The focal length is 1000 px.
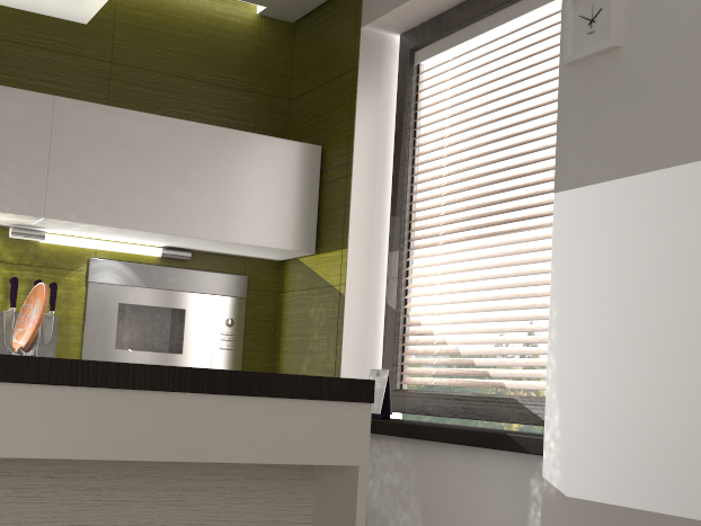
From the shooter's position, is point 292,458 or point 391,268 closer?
point 292,458

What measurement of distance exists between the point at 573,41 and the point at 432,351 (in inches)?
51.6

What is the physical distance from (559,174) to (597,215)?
189 mm

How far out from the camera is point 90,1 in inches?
93.3

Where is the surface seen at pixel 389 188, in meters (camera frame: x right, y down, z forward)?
(0.15, -0.28, 3.84)

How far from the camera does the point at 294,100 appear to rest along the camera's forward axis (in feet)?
14.0

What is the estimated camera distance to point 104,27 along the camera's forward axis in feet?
12.8

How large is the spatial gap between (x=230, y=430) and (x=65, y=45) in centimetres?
226

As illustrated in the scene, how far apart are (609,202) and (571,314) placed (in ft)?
0.95

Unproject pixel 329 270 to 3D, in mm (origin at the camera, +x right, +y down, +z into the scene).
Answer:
(-81, 31, 3827)

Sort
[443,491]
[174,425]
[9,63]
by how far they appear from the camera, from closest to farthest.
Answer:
[174,425], [443,491], [9,63]

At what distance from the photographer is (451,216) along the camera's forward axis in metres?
12.1

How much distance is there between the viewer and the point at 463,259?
342cm

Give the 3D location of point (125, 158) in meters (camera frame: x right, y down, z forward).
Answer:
(-0.80, -0.37, 3.56)

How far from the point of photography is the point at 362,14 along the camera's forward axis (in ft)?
12.6

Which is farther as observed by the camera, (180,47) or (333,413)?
(180,47)

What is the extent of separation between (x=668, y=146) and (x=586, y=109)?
11.9 inches

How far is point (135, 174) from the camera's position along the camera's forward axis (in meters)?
3.57

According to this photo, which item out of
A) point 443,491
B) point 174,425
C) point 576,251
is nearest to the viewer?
point 174,425

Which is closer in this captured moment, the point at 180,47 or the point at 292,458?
the point at 292,458

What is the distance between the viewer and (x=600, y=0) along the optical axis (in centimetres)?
251

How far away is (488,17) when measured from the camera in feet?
11.2

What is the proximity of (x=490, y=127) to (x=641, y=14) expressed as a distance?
9820 millimetres
